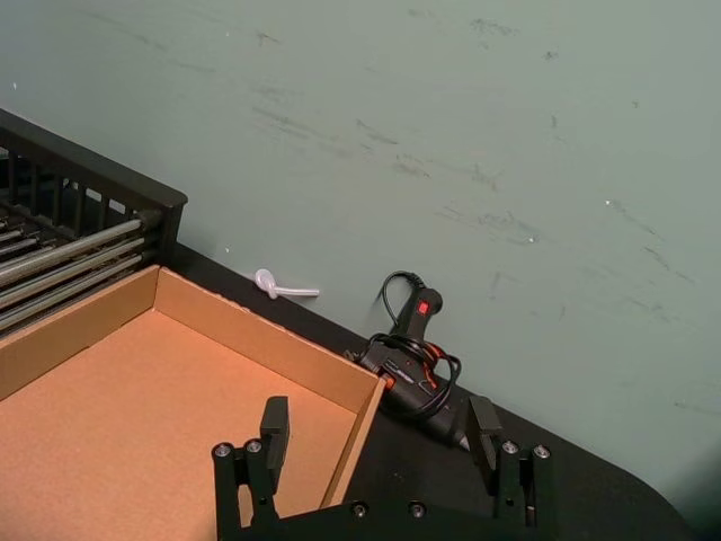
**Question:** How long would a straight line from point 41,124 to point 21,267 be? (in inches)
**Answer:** 13.3 inches

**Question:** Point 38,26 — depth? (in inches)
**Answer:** 17.3 inches

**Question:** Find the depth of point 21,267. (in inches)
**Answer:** 9.3 inches

